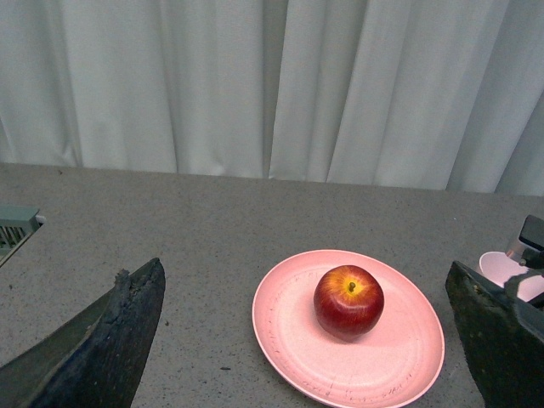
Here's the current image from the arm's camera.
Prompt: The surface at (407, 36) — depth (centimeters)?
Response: roughly 58.5 centimeters

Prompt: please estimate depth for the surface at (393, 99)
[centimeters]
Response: roughly 64.7 centimeters

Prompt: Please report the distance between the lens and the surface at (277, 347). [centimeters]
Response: roughly 38.5 centimeters

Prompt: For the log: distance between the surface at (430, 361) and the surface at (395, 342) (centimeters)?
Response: roughly 4.2 centimeters

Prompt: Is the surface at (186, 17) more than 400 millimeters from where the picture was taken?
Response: yes

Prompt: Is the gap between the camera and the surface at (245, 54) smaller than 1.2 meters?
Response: yes

